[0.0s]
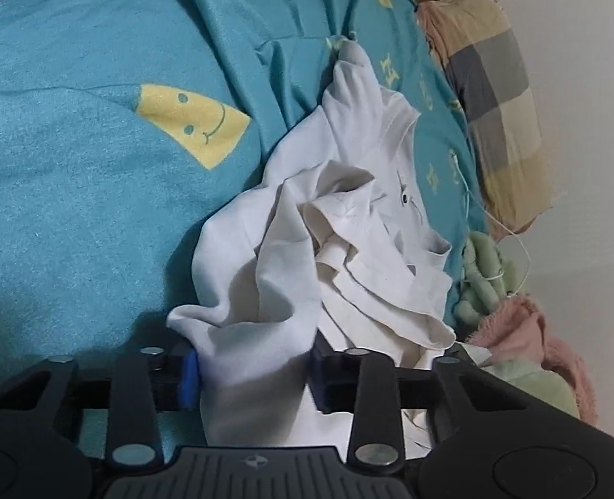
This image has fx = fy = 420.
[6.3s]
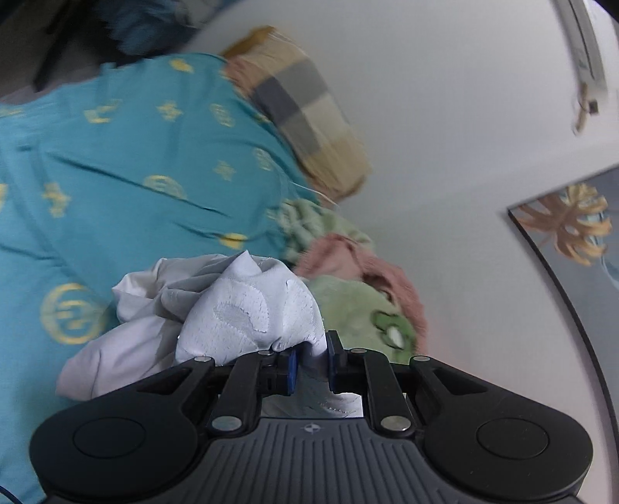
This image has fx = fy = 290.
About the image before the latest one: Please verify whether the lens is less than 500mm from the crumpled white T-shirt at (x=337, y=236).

yep

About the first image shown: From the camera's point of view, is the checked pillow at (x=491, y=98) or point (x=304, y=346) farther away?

checked pillow at (x=491, y=98)

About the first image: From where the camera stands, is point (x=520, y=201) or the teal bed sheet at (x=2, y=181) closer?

teal bed sheet at (x=2, y=181)

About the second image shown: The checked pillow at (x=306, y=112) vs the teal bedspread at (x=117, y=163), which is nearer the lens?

teal bedspread

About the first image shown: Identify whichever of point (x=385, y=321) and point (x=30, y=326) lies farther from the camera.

point (x=385, y=321)

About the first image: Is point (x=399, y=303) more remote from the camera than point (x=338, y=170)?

yep

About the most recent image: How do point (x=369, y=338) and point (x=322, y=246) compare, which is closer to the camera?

point (x=369, y=338)

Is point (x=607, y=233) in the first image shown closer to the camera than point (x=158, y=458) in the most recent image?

nope

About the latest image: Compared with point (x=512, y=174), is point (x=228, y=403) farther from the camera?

nope

